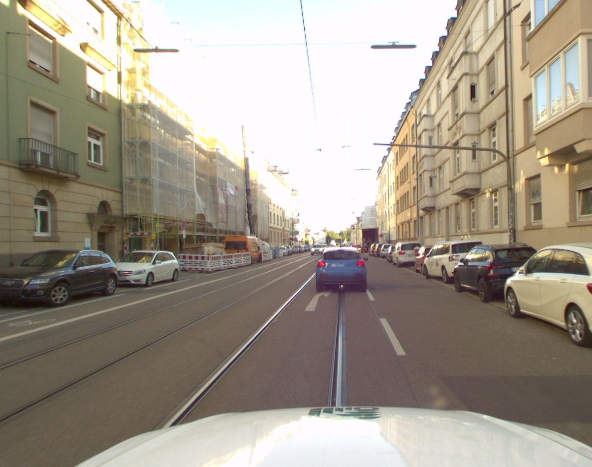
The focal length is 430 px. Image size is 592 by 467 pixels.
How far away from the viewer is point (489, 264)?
10.9 m

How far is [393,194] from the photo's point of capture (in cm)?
6300

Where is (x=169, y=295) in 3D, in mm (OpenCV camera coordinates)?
(-4172, 2071, 15076)

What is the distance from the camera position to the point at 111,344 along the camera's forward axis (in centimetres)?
722

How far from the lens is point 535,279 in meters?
7.63

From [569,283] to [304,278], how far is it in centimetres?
1456

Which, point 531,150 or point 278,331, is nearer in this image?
point 278,331

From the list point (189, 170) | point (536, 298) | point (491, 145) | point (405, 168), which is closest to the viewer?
point (536, 298)

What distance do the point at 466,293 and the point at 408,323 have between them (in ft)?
19.4

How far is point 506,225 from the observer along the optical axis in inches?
758

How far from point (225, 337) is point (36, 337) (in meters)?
3.49

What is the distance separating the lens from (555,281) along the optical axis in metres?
6.87

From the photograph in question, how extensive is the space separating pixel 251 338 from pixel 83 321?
182 inches

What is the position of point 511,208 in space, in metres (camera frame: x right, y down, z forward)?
(9.30, -1.03, 17.64)

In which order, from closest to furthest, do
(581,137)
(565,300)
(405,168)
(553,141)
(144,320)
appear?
(565,300)
(144,320)
(581,137)
(553,141)
(405,168)

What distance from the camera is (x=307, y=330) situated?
773cm

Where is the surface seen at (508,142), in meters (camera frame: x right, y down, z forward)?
(9.73, -4.04, 18.74)

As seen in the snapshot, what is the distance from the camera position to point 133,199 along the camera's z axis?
81.6 feet

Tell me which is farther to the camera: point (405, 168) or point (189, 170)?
point (405, 168)

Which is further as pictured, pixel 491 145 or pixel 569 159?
pixel 491 145

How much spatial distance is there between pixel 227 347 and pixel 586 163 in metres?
12.7

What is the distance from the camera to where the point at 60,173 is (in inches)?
758

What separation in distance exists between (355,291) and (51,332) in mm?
8608
